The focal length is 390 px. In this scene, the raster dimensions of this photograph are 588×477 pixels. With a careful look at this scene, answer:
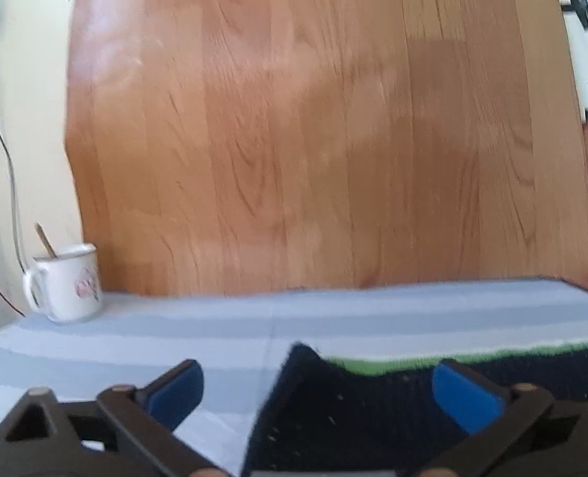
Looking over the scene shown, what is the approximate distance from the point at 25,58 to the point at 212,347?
588mm

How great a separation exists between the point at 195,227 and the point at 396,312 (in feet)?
0.96

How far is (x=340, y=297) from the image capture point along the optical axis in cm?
45.8

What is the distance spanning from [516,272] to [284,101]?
39.2 cm

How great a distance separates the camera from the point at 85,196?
0.53 meters

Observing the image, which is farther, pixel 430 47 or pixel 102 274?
pixel 102 274

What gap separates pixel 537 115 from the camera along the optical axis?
44.7cm

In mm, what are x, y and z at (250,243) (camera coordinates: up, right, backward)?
(-7, -58, -519)

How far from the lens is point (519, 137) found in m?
0.46

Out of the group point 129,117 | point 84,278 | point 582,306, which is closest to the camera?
point 582,306

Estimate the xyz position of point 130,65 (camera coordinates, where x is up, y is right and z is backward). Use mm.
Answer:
(247, -231, -474)

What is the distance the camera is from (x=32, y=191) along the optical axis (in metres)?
0.53

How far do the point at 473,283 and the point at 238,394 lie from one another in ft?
1.17

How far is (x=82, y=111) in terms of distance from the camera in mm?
492

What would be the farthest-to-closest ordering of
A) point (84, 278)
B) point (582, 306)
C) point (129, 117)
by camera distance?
point (129, 117)
point (84, 278)
point (582, 306)

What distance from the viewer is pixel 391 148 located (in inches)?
18.82

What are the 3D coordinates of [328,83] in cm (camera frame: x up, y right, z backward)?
(19.8, 4.0, -46.6)

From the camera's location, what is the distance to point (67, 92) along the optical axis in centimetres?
48.9

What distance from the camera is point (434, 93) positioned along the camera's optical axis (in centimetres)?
45.9

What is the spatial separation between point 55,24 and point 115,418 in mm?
673

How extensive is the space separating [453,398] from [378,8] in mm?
492

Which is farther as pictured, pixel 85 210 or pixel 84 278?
pixel 85 210

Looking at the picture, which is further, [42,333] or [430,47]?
[430,47]
